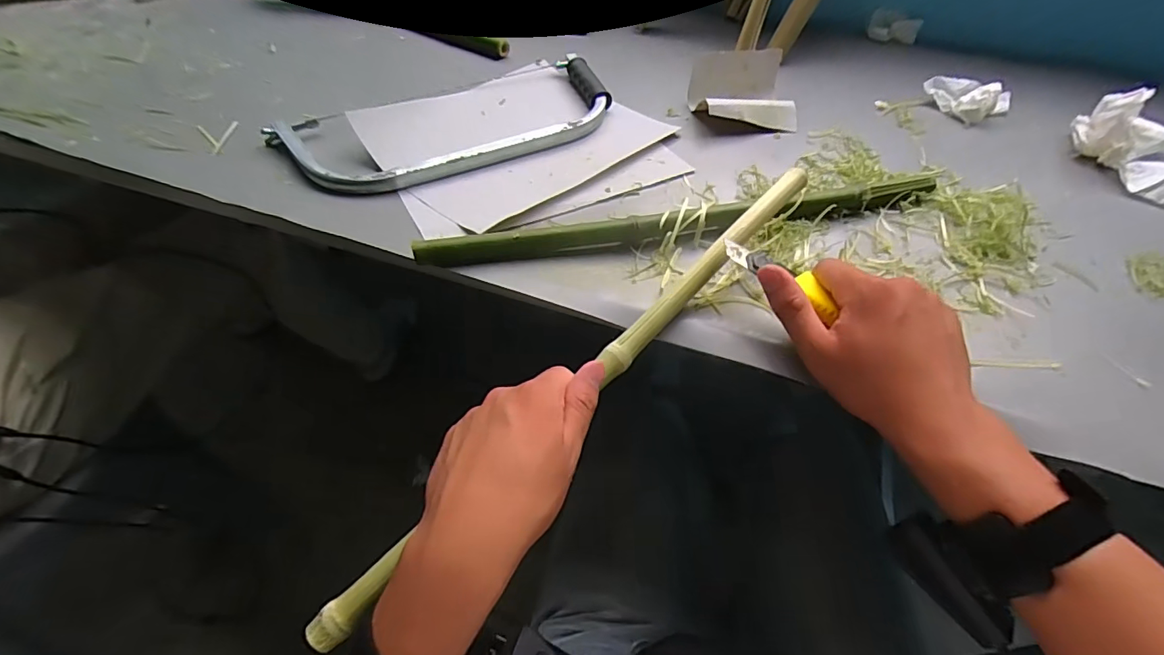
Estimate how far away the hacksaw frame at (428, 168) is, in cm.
53.2
